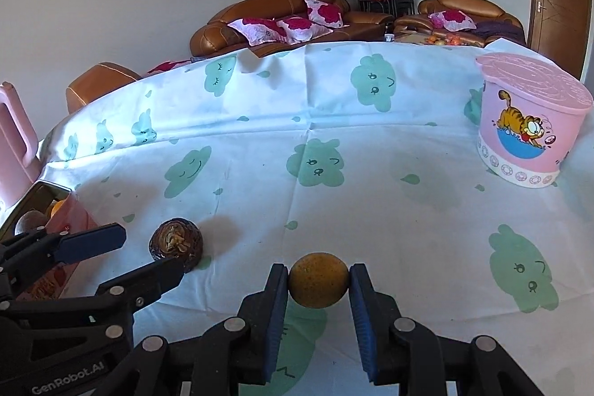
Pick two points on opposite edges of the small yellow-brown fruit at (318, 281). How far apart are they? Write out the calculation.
Physical size ≈ 2.4 cm
Endpoints: (318, 252), (318, 308)
Size in pixels = 308 - 252 = 56 px
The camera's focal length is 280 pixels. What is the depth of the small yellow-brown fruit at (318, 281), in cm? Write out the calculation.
Depth = focal length * physical size / size in pixels = 280 * 2.4 / 56 = 12.0 cm
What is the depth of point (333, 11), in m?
2.451
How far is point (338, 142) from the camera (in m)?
0.235
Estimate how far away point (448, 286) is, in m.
0.132
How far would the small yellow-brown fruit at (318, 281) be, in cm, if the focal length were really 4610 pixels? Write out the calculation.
Depth = focal length * physical size / size in pixels = 4610 * 2.4 / 56 = 197.6 cm
